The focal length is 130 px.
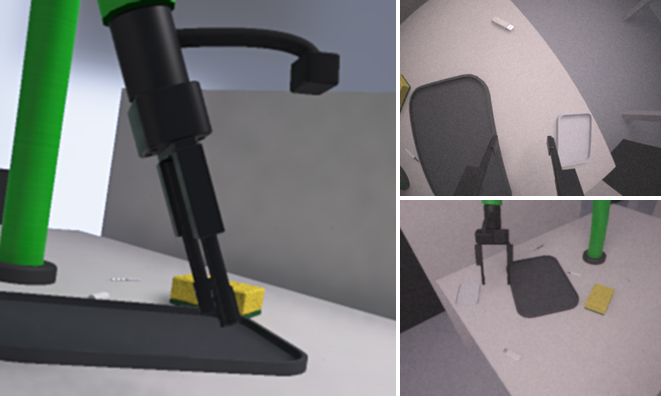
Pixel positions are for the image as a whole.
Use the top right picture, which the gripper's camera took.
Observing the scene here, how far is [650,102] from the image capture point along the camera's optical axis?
50.67 inches

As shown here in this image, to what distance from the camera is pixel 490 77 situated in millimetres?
222

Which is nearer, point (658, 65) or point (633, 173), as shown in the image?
point (633, 173)

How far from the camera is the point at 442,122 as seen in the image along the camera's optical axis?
0.663ft

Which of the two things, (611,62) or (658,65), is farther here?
(658,65)

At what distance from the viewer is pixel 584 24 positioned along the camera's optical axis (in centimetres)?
123.1

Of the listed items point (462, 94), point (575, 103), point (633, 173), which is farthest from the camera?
point (633, 173)

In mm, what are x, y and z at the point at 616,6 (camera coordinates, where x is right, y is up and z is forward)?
(1442, 1545, 1364)

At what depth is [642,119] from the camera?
0.895 meters

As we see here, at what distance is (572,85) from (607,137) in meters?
1.280

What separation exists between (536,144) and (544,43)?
0.199 m

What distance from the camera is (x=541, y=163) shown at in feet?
0.724

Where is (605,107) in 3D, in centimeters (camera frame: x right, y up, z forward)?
(80.5, -9.6, 117.6)

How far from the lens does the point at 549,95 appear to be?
0.760 feet

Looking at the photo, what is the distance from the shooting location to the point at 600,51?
4.005 ft

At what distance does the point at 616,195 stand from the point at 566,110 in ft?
1.540

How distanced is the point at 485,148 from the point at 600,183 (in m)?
0.562
